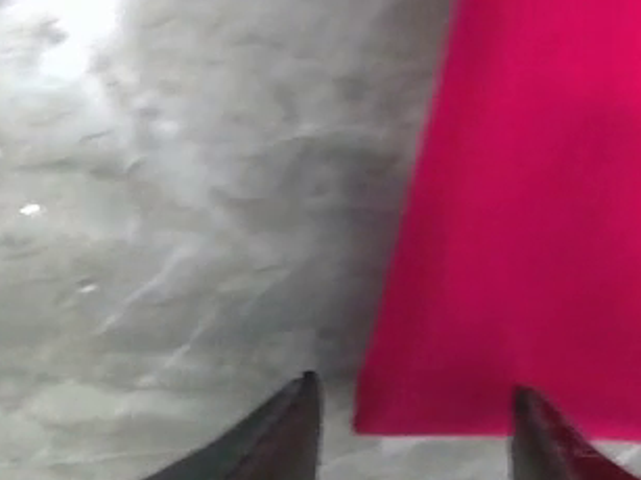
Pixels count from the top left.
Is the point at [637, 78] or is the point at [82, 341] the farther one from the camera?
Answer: point at [82, 341]
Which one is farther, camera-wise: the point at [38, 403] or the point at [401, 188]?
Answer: point at [38, 403]
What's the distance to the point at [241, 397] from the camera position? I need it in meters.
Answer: 0.159
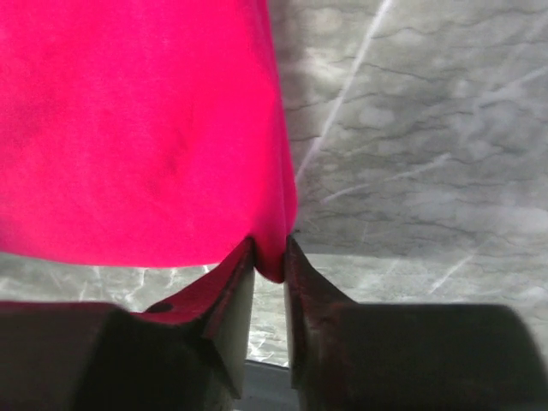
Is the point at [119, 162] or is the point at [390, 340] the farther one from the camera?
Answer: point at [119, 162]
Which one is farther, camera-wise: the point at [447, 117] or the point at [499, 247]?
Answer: point at [499, 247]
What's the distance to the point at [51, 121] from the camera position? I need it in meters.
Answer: 0.120
